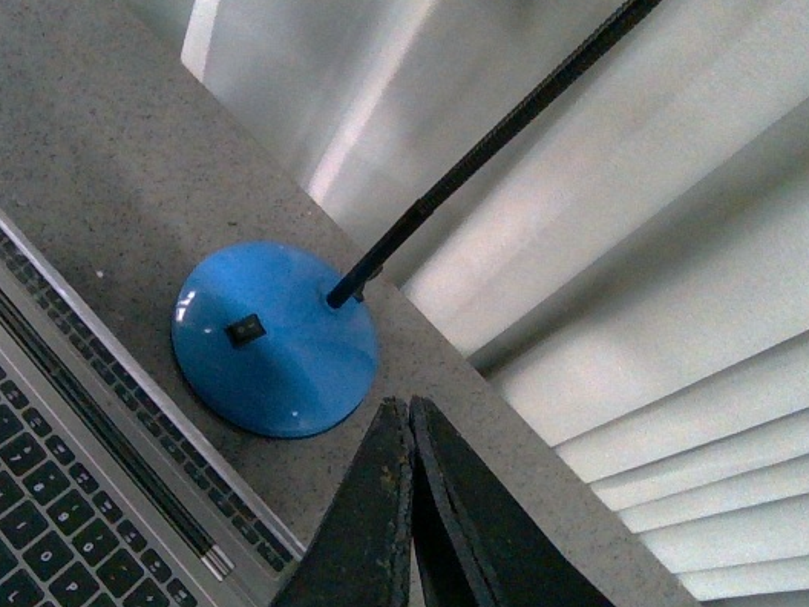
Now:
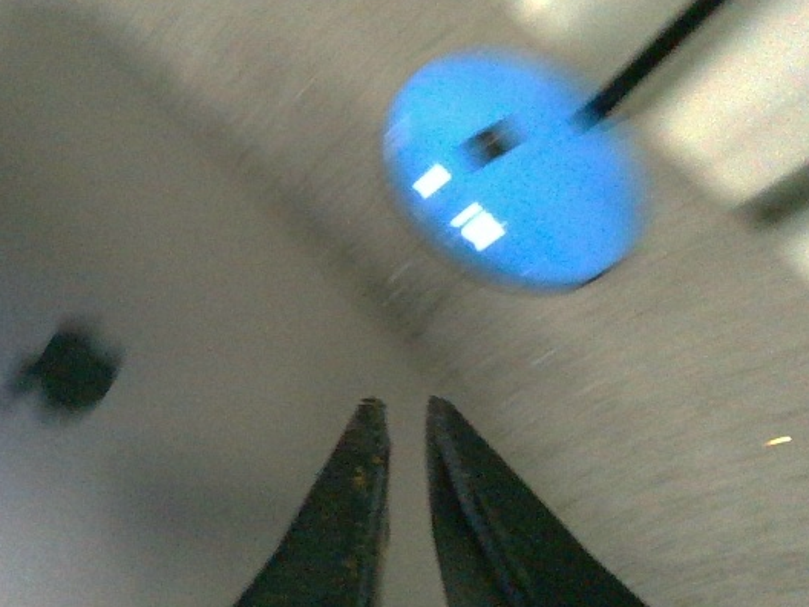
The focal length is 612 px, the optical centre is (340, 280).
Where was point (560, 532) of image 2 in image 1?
on the gripper
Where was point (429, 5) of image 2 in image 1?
[224, 196]
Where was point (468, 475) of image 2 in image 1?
on the gripper
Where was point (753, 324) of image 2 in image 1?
hidden
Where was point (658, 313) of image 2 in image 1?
hidden
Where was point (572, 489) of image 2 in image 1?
hidden
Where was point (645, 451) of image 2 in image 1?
hidden
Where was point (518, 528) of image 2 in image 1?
on the gripper
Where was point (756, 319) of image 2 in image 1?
hidden
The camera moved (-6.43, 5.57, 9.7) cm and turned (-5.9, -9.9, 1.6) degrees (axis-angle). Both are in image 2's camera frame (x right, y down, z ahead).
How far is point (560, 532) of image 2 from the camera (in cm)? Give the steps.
Match in image 1: it moves with the camera, so can't triangulate
Depth by eye: about 7.0 cm
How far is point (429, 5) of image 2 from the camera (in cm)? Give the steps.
Match in image 1: (224, 196)
Lens distortion: small
With the camera's turn undone = (224, 196) rotated by (5.9, 9.9, -1.6) degrees = (327, 134)
Parallax in y = 134 - 5 = 129 px
Pixels from centre = 134 - 280 = -146 px
Depth = (focal length * move down - pixels from centre * move ahead) / parallax = (612 * 5.57 - (-146) * 9.7) / 129 = (3408.84 - (-1416.2)) / 129 = 4825.04 / 129 = 37.4 cm
